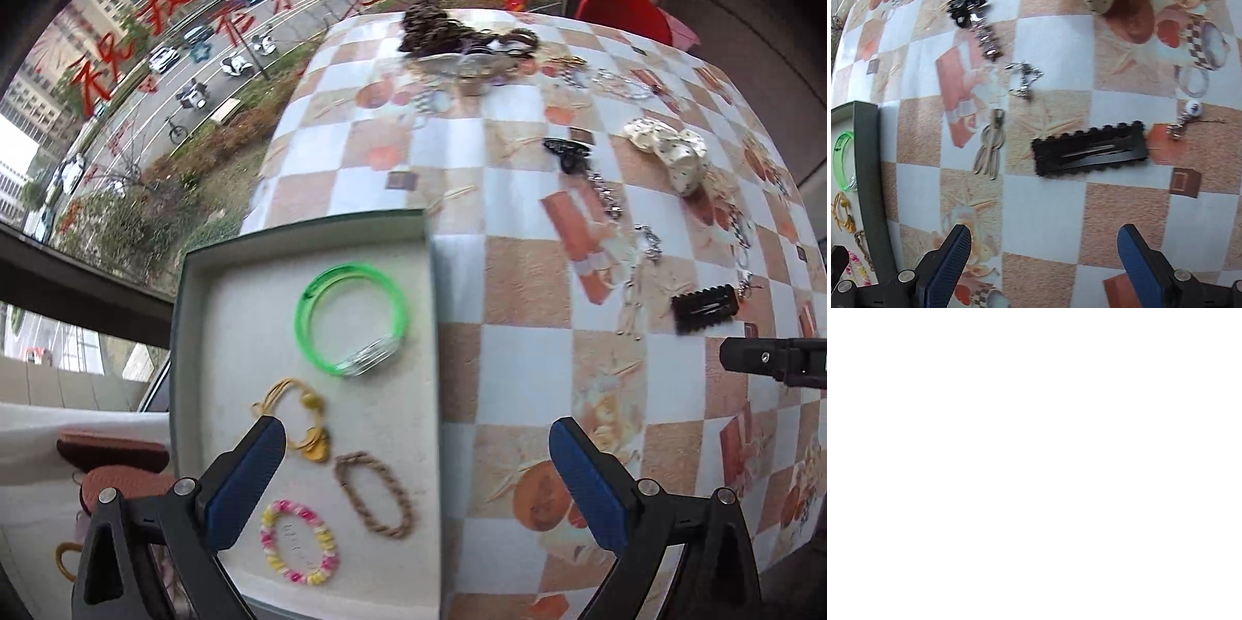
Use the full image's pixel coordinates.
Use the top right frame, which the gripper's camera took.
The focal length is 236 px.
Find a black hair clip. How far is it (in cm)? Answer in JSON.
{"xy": [1090, 150], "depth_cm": 16.3}
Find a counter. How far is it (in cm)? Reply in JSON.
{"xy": [1050, 213], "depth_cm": 17.8}
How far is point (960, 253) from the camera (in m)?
0.094
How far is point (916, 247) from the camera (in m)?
0.217
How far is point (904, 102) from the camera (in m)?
0.208
